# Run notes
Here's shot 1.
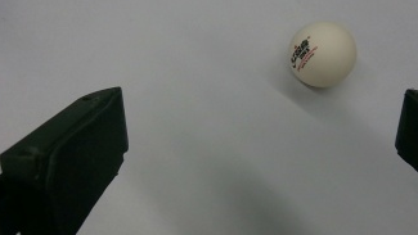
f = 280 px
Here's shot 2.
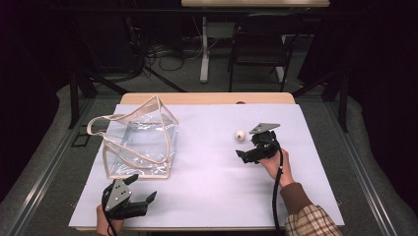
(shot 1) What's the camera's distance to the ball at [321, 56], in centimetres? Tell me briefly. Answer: 15.2 centimeters.
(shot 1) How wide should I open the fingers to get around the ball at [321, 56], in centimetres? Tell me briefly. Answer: About 3.7 centimeters across.
